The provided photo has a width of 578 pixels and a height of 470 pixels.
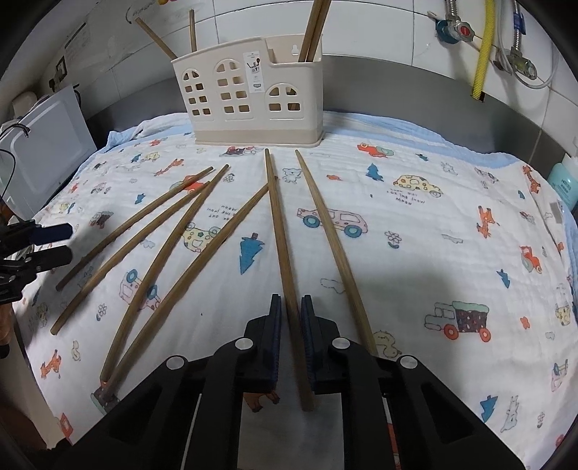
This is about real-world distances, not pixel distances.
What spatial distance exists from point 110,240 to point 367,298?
9.66 inches

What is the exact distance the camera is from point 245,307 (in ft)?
0.43

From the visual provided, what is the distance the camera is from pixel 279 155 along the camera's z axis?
0.790ft

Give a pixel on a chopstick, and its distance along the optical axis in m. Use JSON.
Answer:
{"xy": [280, 231], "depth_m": 0.163}

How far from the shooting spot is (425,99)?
0.807 ft

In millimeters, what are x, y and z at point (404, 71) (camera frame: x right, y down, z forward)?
(176, -265, 225)

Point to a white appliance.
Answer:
[43,145]

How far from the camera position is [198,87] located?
0.711 ft

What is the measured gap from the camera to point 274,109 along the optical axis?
22.2cm

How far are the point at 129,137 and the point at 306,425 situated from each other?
2.016 feet

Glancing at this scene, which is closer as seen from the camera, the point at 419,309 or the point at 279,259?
the point at 419,309

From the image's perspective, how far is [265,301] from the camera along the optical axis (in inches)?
5.21

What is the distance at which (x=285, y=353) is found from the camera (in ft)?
0.36

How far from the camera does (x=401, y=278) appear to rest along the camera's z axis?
134mm

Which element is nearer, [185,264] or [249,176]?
[185,264]

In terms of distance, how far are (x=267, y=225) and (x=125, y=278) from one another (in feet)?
0.43

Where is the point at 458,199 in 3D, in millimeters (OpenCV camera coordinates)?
(176, -48, 178)

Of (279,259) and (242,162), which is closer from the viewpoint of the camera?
(279,259)

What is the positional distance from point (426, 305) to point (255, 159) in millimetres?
219
